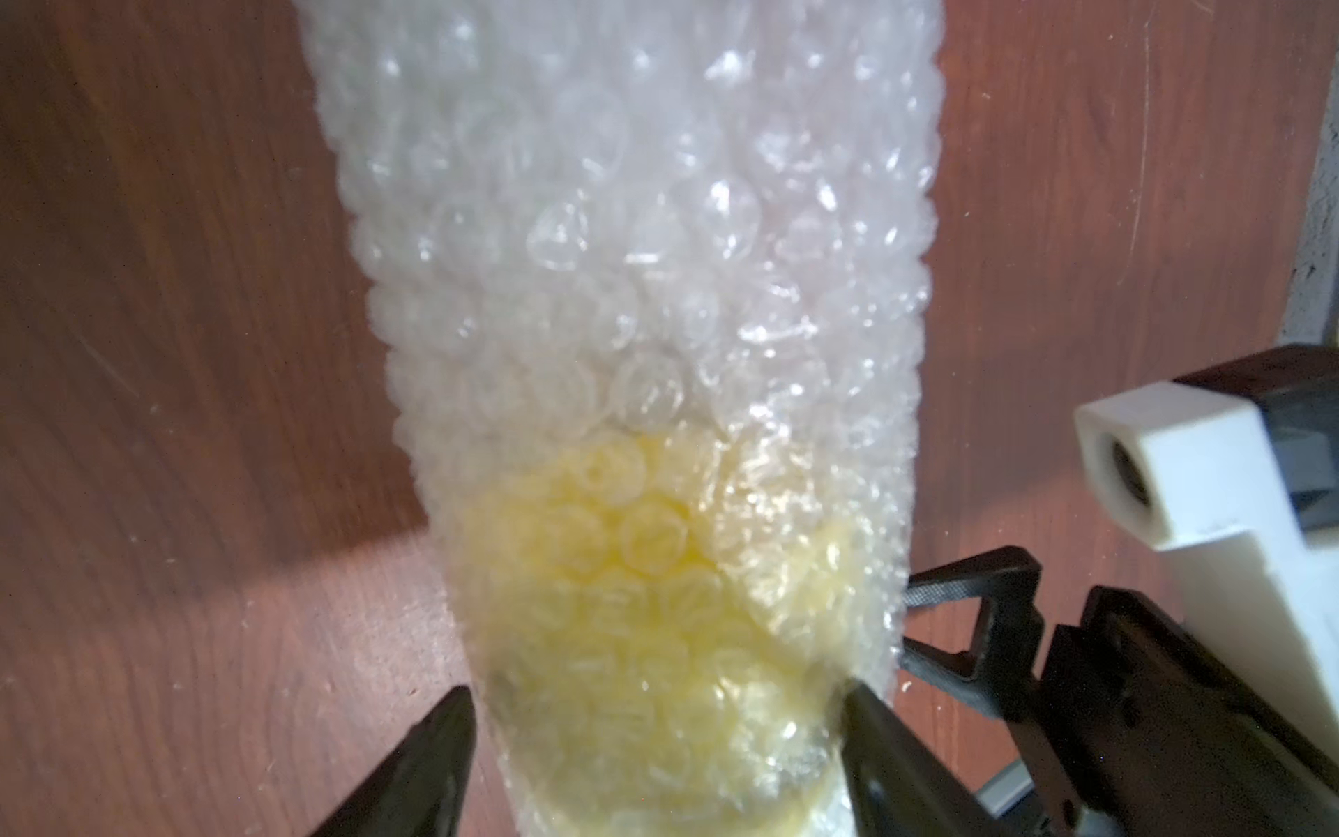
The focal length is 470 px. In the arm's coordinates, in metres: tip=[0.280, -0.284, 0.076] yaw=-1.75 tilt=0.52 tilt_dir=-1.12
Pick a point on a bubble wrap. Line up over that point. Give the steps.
Bubble wrap: at (634, 187)
Where the gripper would land: (662, 691)
Error right in the image: about -0.013 m
Error up in the image: about 0.083 m
Image right, in the arm's axes = (cos(yaw), sin(yaw)) = (cos(-1.75), sin(-1.75)) = (-0.178, -0.984)
Image up, in the arm's axes = (-sin(yaw), cos(yaw)) = (0.984, -0.178)
Move = error right * image right + error up * image up = -0.013 * (-0.178, -0.984) + 0.083 * (0.984, -0.178) = (0.084, -0.002) m
New position = tip + move = (0.280, -0.284) + (0.084, -0.002) = (0.364, -0.286) m
Distance to move = sqrt(0.084^2 + (-0.002)^2) = 0.084 m
Lined up before the move (within 0.02 m)? 0.084 >= 0.02, so no
